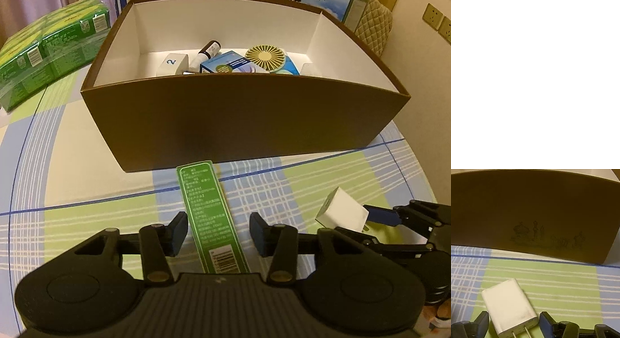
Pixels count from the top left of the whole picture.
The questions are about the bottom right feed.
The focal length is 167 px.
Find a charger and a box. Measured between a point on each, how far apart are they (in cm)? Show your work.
Charger: at (512, 308), depth ≈ 15.0 cm
Box: at (505, 214), depth ≈ 18.1 cm
Gap in the image plane ≈ 9.9 cm
Depth gap = 18.1 - 15.0 = 3.1 cm
Distance = sqrt(gap in the image plane^2 + depth gap^2) = sqrt(9.9^2 + 3.1^2) = 10.4 cm
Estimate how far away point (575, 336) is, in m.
0.079
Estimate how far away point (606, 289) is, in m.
0.184
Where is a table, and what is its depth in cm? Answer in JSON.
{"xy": [559, 277], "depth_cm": 20.2}
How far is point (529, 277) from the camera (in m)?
0.206
